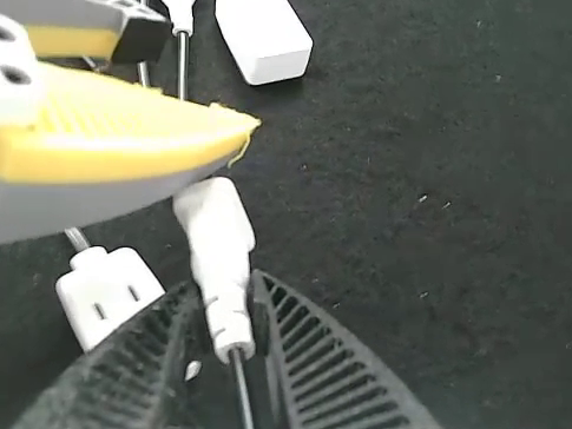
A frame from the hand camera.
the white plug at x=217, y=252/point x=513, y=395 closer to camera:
white plug at x=217, y=252
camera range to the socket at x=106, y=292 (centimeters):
17.6
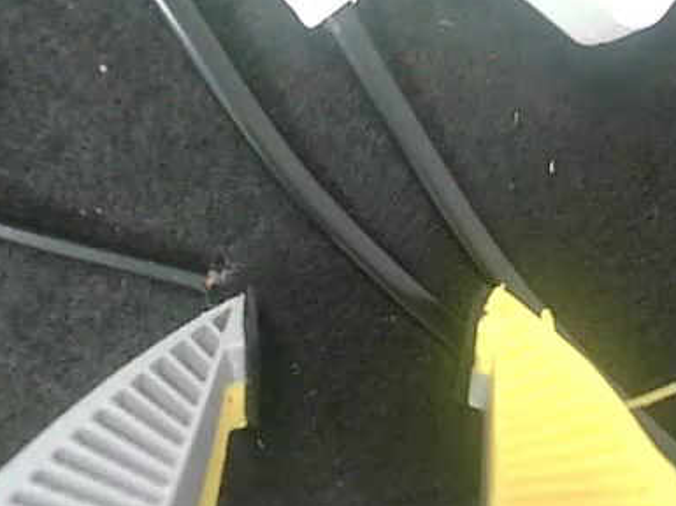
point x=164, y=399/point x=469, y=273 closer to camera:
point x=164, y=399
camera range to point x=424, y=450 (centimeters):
12.9
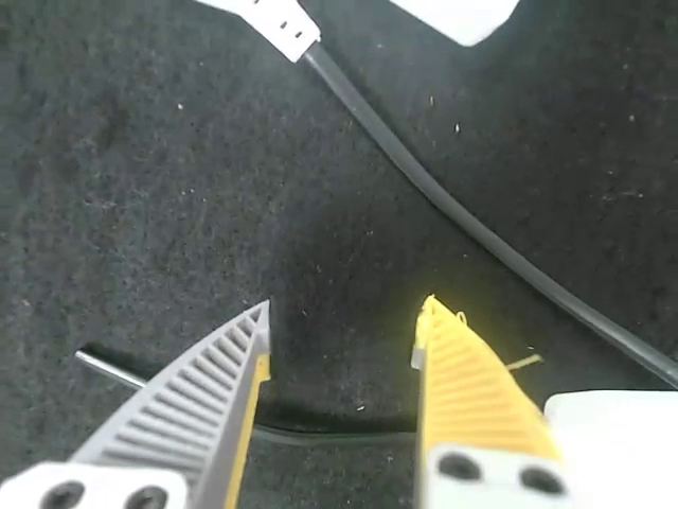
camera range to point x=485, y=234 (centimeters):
12.8
